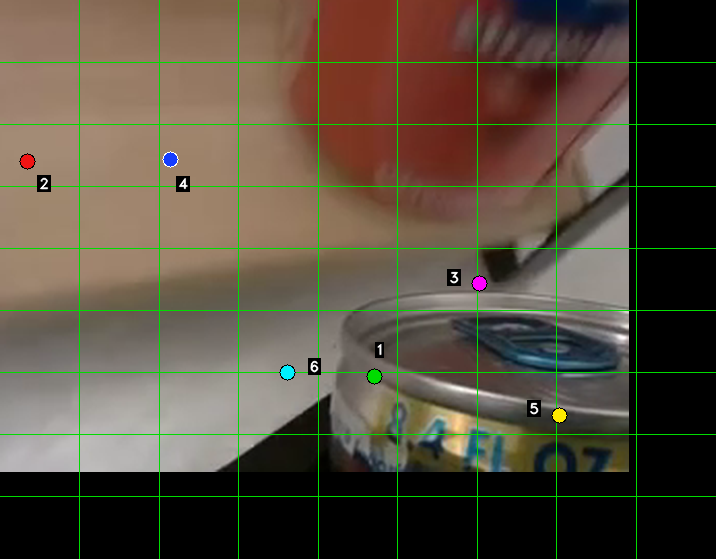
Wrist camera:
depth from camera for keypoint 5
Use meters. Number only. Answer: 0.055
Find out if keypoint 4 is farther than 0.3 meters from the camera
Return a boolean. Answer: false
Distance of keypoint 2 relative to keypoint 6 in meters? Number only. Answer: 0.073
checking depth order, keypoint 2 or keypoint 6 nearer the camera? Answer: keypoint 2
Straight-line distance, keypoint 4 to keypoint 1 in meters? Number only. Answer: 0.079
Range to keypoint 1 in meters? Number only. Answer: 0.067
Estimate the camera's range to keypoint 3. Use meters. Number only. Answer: 0.183
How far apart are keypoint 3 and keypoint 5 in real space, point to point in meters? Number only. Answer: 0.131
